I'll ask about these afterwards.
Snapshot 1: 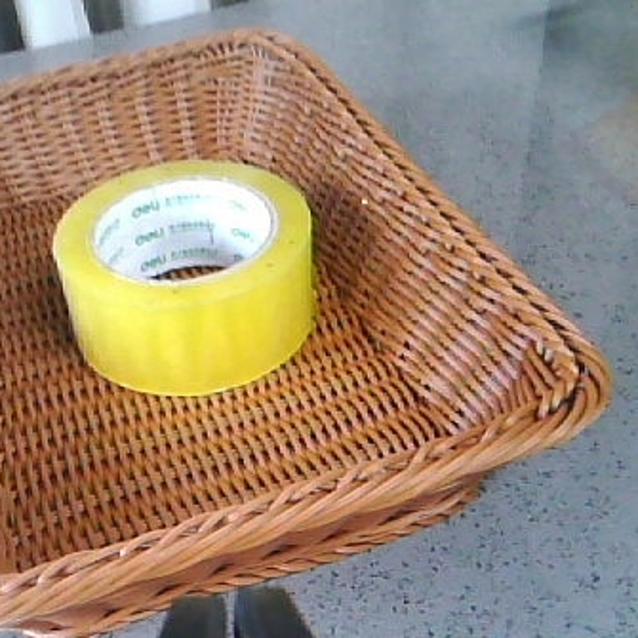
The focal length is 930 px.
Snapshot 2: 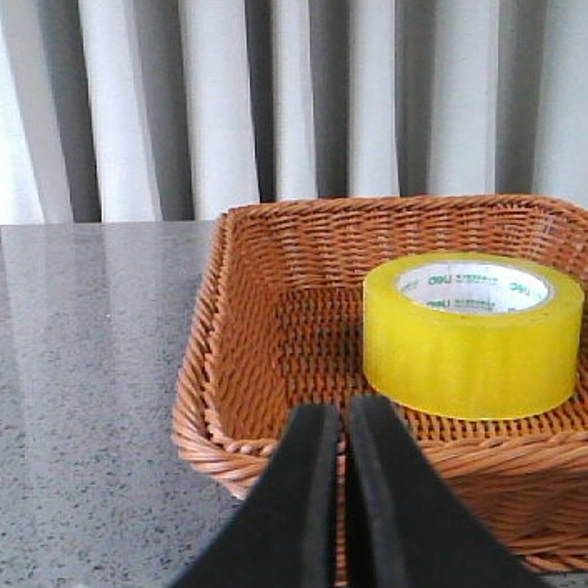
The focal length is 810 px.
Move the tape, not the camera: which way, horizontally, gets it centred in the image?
Left.
